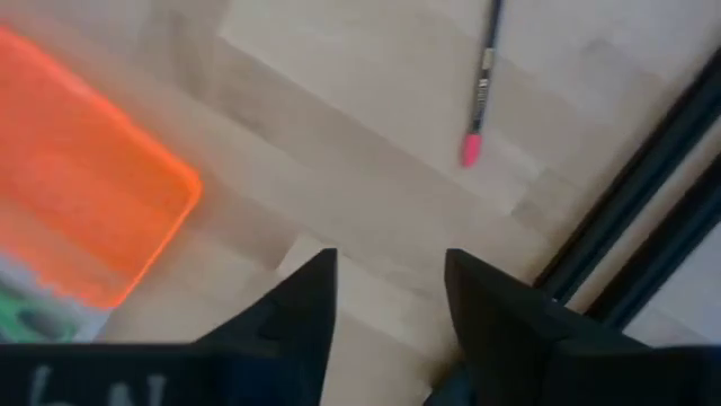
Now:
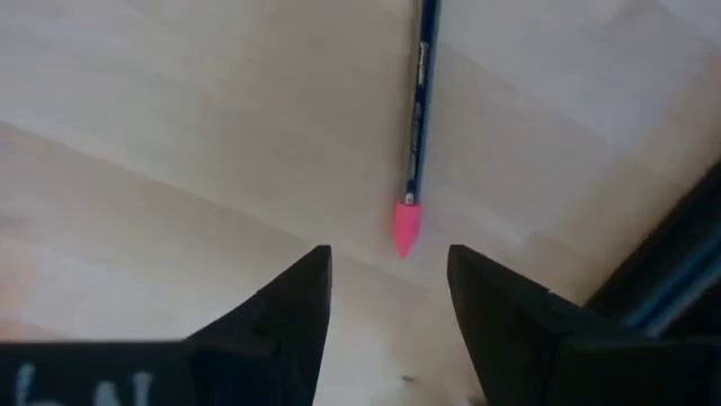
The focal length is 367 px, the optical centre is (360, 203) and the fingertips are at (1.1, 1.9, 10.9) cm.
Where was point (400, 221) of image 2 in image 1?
[468, 144]
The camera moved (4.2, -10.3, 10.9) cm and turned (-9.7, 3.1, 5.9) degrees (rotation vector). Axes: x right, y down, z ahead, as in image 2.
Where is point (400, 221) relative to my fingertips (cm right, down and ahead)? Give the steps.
Same point in image 1: (468, 144)
Lens distortion: small
Corrected for the turn = (468, 144) rotated by (9.7, -3.1, -5.9) degrees = (441, 69)
Disparity in y = 69 - 221 = -152 px
Pixels from centre = 69 - 203 = -134 px
Depth = (focal length * move down - pixels from centre * move ahead) / disparity = (367 * (-10.3) - (-134) * 10.9) / (-152) = (-3780.1 - (-1460.6)) / (-152) = -2319.5 / (-152) = 15.3 cm
Right of the camera = (x - centre x) * depth / focal length = (400 - 360) * 15.3 / 367 = 1.7 cm
Down from the camera = (y - centre y) * depth / focal length = (221 - 203) * 15.3 / 367 = 0.8 cm
From the fingertips = (right, down, depth) - fingertips = (1.7, 0.8, 15.3) - (1.1, 1.9, 10.9) = (0.6, -1.1, 4.4) cm
Between the fingers? no
